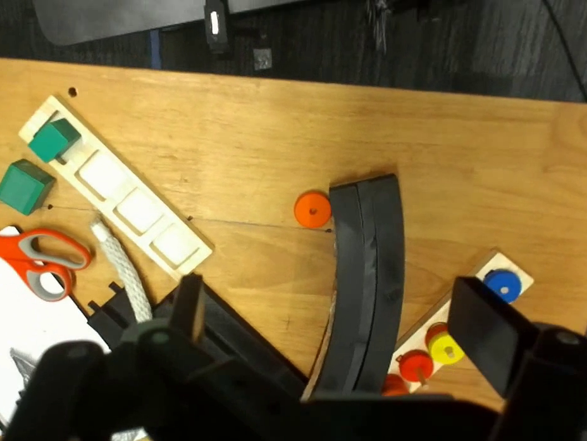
how far is it the pale slotted board at [138, 212] to the orange coin at [312, 209]
18.0 centimetres
how far is it the pale wooden peg rack at [499, 260] to the black curved track at [366, 253]
14.8 centimetres
How wide is the orange coin at [312, 209], for grasping purposes?
3.8 centimetres
